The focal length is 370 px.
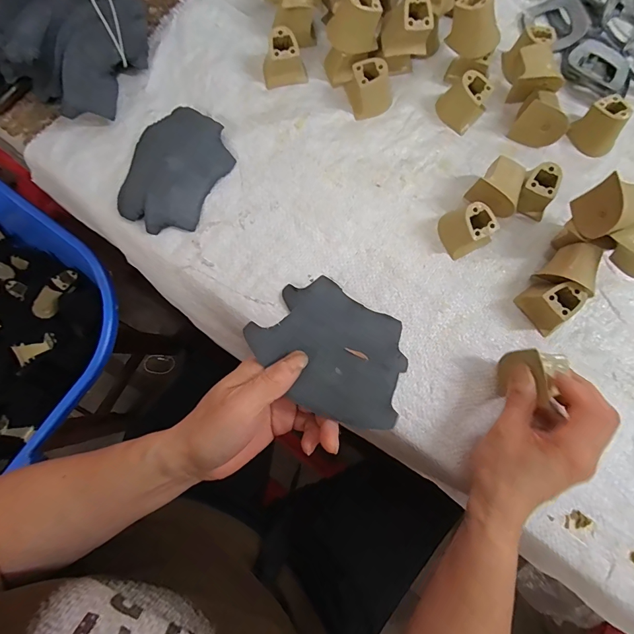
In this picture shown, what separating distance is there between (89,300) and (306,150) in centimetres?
34.3

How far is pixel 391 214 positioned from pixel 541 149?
17.7cm

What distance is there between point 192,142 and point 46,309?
11.60 inches

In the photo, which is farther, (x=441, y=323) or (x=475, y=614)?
(x=441, y=323)

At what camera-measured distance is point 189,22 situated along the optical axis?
0.399 m

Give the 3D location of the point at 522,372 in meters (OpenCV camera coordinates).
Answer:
(0.162, 0.044, 0.295)

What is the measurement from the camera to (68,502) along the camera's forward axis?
0.243 m

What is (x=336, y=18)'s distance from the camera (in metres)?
0.354

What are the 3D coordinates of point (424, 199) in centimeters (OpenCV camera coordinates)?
(10.7, -11.6, 36.9)

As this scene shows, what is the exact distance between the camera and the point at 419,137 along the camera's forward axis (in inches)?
15.10

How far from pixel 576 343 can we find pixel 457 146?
224 mm

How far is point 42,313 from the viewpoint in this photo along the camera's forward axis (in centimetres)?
46.8

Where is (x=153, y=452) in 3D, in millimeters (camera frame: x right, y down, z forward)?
(-108, 89, 245)

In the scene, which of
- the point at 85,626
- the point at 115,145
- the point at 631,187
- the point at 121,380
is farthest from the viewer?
the point at 121,380

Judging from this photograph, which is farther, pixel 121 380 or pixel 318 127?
pixel 121 380

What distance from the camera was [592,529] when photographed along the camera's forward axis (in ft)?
1.012

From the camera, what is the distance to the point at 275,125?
383 mm

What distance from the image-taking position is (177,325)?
1.078 metres

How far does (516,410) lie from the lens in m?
0.283

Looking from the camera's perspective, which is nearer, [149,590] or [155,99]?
[149,590]

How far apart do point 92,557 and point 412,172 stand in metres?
0.442

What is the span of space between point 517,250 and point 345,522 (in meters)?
0.386

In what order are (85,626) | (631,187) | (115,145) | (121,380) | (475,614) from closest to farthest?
1. (85,626)
2. (475,614)
3. (631,187)
4. (115,145)
5. (121,380)
